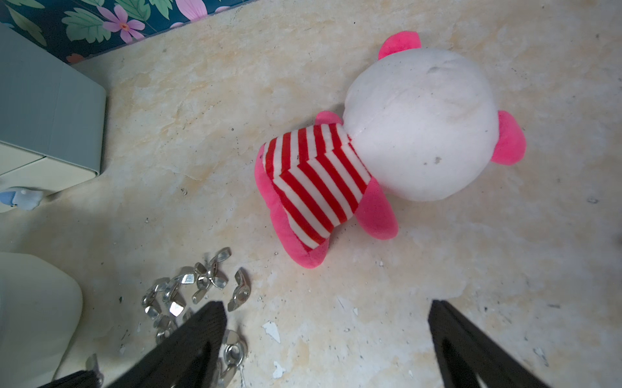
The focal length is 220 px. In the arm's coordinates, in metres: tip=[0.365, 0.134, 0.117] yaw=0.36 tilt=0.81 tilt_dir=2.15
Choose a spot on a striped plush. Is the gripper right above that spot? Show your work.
Striped plush: pixel (403, 134)
Where the gripper would land: (344, 291)
Offset right in the picture ≈ 0.049 m
Offset up in the picture ≈ 0.095 m
Picture right, in the arm's axes = (cos(yaw), sin(yaw)) = (cos(0.36), sin(0.36)) = (0.936, 0.352)
Picture up, in the arm's axes = (-sin(yaw), cos(yaw)) = (-0.352, 0.936)
Move = offset right × picture right + offset up × picture up = 0.049 × (0.936, 0.352) + 0.095 × (-0.352, 0.936) = (0.012, 0.106) m
Goal = tip + move = (0.365, 0.134) + (0.012, 0.106) = (0.377, 0.240) m
Distance to move = √(0.012² + 0.106²) = 0.107 m
Lined up (within 0.02 m)? 0.107 ≥ 0.02, so no
